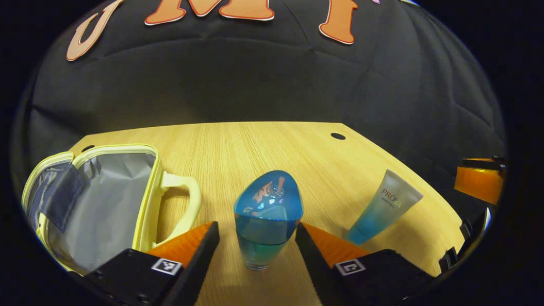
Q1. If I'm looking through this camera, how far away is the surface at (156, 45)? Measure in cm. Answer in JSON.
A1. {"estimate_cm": 28.1}

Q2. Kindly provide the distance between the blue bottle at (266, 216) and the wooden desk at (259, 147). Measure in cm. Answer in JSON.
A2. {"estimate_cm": 32.6}

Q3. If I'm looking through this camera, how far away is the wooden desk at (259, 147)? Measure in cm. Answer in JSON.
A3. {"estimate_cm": 41.3}

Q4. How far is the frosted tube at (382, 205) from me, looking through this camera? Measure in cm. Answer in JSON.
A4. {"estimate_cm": 14.3}

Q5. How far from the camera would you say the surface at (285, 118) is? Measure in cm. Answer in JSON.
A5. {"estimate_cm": 61.1}

